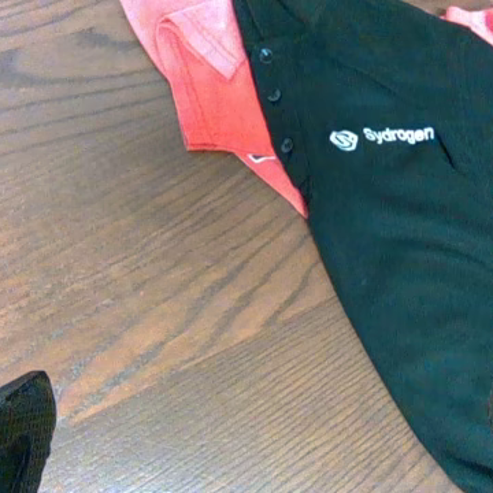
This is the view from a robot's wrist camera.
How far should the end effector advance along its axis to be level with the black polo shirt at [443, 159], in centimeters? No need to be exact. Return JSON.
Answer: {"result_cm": 28}
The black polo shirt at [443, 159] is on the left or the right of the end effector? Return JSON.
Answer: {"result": "right"}
